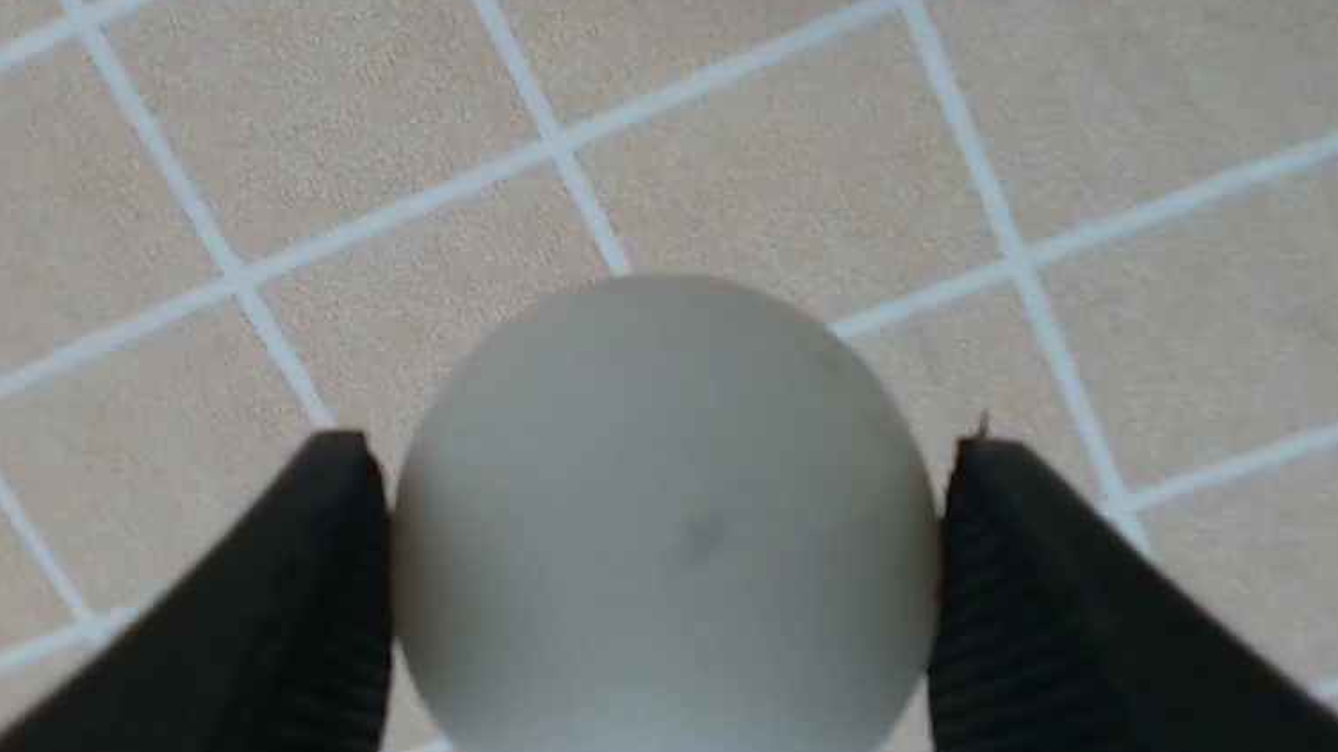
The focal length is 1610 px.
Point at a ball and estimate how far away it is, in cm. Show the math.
Position in the image: (667, 526)
Edges: (394, 528), (938, 528)
Size in pixels = 938 - 394 = 544 px
Actual size ~ 3.7 cm
Distance from the camera = focal length * actual size / size in pixels = 1610 * 3.7 / 544 = 11.0 cm
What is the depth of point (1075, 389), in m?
0.207
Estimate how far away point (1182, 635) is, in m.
0.088
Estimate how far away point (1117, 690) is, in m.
0.082
